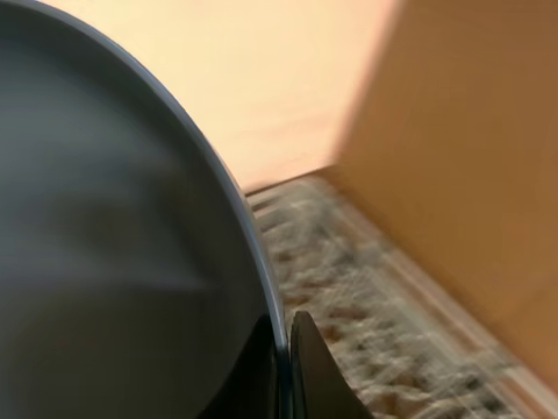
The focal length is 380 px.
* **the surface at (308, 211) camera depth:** 58.0 centimeters
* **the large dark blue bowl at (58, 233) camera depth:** 13.9 centimeters
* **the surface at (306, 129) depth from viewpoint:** 66.2 centimeters
